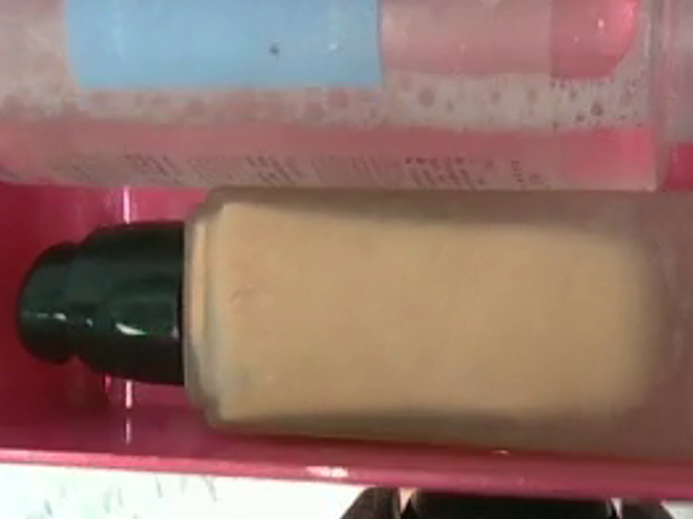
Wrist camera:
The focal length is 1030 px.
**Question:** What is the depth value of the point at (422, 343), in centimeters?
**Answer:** 12.6

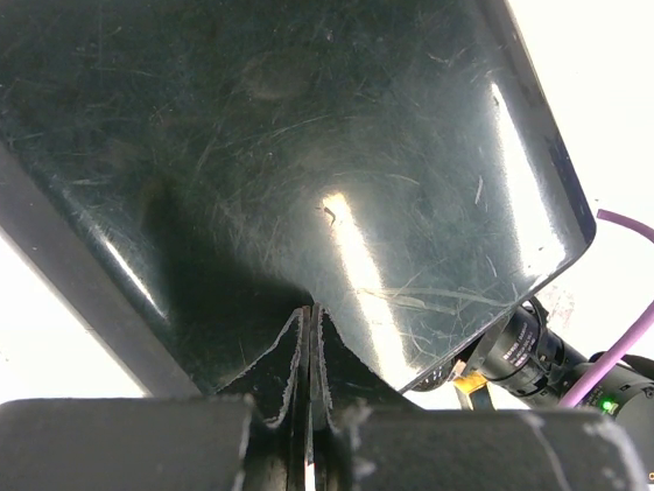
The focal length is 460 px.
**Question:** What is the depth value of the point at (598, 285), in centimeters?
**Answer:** 43.2

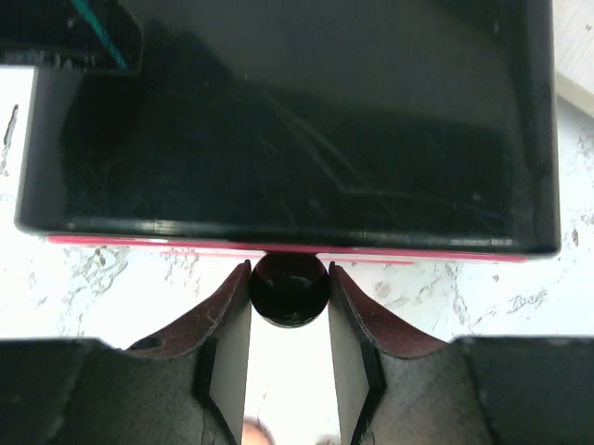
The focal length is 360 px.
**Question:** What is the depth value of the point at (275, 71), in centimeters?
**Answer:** 12.2

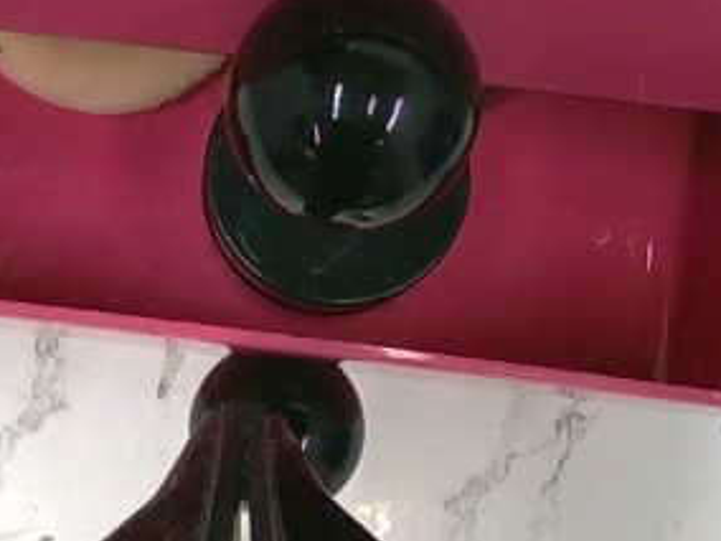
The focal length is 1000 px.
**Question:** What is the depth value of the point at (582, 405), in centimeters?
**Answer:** 27.8

